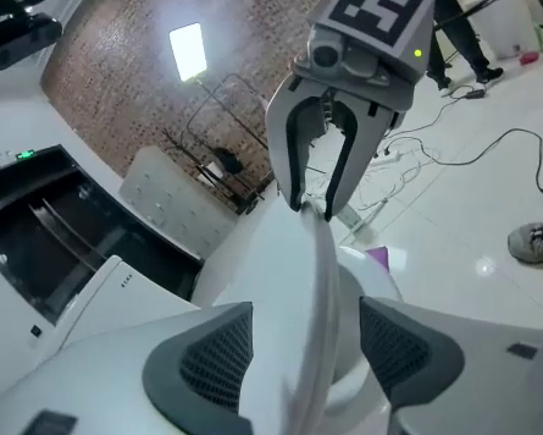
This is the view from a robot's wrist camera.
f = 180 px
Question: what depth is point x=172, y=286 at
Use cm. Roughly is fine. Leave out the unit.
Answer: 261

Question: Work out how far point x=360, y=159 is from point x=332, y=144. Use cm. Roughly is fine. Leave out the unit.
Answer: 200

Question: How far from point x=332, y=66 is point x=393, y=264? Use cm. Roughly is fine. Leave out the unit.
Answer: 67

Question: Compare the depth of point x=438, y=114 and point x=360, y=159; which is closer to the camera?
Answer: point x=360, y=159

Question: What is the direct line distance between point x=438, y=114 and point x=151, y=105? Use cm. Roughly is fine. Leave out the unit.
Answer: 353

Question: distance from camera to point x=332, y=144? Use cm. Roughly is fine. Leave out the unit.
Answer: 188

